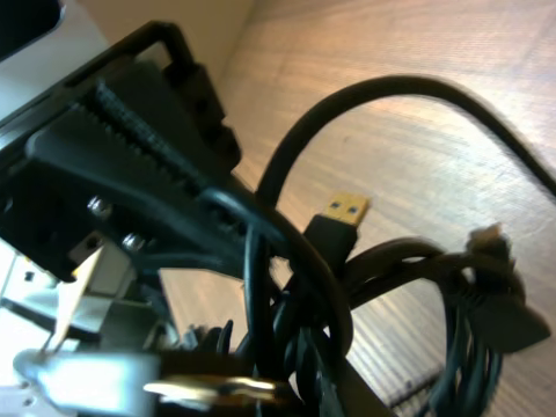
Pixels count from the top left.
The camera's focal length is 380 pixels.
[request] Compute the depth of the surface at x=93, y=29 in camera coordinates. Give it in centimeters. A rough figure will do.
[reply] About 13 cm.
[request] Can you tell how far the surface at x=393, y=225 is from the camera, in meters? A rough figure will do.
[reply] About 0.32 m.
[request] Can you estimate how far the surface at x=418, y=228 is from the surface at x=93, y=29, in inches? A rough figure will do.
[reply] About 10 in.
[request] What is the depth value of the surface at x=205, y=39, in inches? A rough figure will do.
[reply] About 30 in.
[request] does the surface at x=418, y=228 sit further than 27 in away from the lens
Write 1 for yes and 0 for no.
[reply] 0
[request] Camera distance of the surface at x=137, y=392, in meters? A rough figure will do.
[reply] About 0.06 m.
